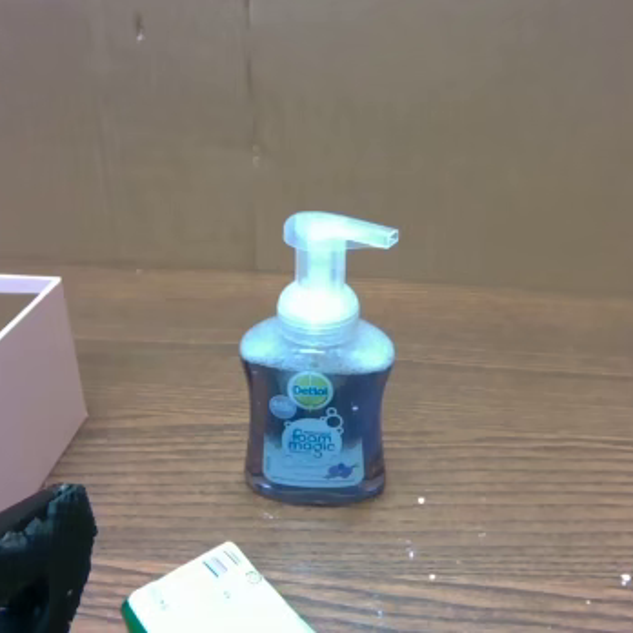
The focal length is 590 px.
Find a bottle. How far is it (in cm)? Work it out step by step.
Location: (315, 351)
Opposite edges: (242, 356), (391, 361)
Size in pixels = √((391 − 242)² + (361 − 356)²) = 149 px
Actual size ≈ 7.9 cm
Depth = focal length × actual size / size in pixels = 590 × 7.9 / 149 = 31.3 cm
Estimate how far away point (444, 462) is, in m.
0.38
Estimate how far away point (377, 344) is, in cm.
31.6
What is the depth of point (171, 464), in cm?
36.5
